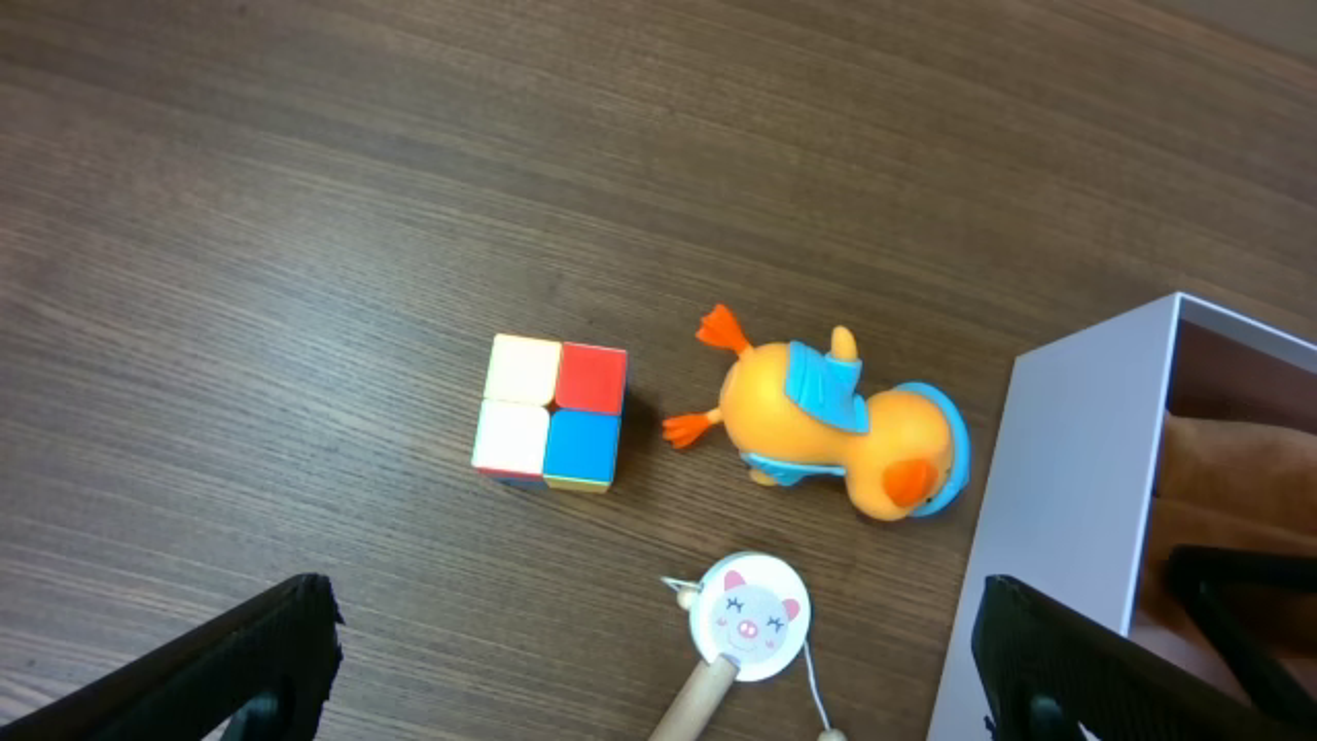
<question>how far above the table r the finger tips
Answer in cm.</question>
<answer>18.8</answer>
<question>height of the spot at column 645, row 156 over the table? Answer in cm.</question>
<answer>0.0</answer>
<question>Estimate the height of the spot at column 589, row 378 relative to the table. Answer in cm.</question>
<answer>5.1</answer>
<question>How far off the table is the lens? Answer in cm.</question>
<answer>28.8</answer>
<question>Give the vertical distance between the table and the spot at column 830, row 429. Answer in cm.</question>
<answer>4.5</answer>
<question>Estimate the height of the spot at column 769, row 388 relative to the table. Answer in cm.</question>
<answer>4.7</answer>
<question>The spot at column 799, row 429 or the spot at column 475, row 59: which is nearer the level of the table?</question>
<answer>spot at column 475, row 59</answer>
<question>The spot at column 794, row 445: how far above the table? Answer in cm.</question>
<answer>4.1</answer>
